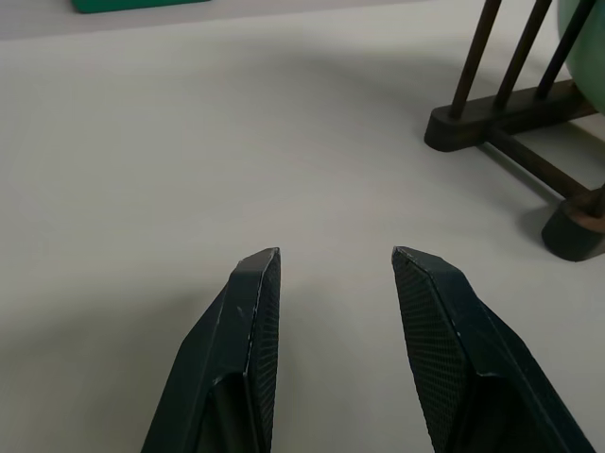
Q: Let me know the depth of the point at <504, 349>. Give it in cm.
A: 6.3 cm
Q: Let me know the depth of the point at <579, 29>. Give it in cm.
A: 21.7 cm
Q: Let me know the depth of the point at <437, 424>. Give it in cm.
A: 7.2 cm
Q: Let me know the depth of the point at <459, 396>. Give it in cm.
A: 6.3 cm
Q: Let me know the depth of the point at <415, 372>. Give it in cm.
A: 8.4 cm
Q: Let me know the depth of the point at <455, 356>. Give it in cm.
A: 6.4 cm
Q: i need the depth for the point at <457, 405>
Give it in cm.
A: 6.4 cm
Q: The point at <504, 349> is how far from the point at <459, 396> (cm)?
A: 1.1 cm
